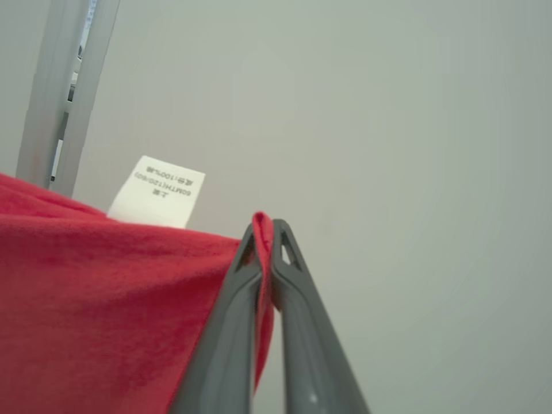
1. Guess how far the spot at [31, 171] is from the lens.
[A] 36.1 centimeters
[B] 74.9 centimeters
[A] 36.1 centimeters
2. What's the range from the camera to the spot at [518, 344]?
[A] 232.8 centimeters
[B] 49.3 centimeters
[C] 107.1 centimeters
[B] 49.3 centimeters
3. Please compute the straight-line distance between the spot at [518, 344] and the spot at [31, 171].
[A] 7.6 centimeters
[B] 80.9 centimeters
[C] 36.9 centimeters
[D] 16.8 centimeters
[B] 80.9 centimeters
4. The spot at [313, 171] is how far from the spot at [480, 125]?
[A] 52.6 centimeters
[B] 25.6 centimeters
[B] 25.6 centimeters
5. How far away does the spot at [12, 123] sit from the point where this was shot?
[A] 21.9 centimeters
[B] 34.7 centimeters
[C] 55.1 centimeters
[B] 34.7 centimeters
